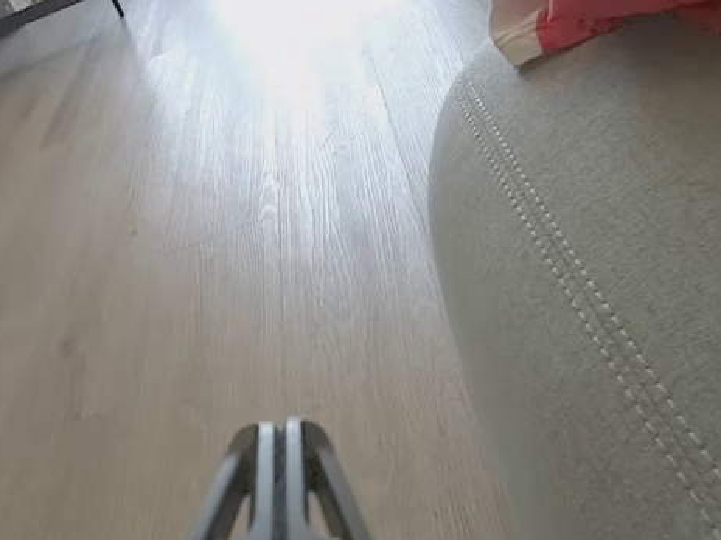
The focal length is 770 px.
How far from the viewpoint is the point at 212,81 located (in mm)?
1592

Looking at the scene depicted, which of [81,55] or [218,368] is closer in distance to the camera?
[218,368]

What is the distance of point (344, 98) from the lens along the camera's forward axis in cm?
129.6

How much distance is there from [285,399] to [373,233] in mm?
270

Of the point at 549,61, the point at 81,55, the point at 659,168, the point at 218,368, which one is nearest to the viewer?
the point at 659,168

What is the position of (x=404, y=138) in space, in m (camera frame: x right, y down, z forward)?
(0.058, -0.179, 1.106)

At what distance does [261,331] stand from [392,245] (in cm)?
18.3

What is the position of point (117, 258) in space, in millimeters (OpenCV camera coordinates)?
(-365, -16, 1132)

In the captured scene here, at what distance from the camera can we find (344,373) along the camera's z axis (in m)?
0.772

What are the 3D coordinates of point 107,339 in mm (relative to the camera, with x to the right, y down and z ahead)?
(-327, 91, 971)

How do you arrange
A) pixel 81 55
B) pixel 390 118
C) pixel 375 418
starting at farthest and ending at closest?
pixel 81 55 > pixel 390 118 > pixel 375 418

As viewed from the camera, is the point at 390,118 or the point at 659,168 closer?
the point at 659,168

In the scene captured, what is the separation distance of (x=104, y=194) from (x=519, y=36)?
1.079 meters

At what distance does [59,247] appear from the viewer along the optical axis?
123.3 cm

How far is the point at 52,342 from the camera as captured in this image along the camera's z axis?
1.014 metres

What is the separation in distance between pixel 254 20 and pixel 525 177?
1595 millimetres

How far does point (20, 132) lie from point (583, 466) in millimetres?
1808

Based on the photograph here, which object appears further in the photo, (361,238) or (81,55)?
(81,55)

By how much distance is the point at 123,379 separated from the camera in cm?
88.5

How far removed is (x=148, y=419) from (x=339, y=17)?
1061mm

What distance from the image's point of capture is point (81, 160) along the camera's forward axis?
1508 millimetres

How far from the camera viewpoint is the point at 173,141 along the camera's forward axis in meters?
1.414

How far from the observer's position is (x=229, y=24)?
1871 millimetres
